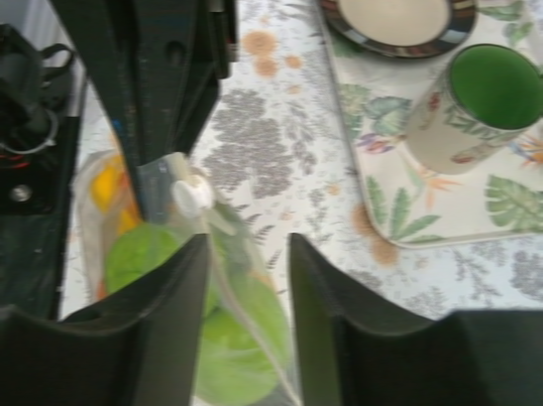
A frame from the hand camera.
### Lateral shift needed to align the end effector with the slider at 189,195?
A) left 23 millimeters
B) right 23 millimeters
A

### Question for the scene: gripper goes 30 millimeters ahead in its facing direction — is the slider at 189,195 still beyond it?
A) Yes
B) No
B

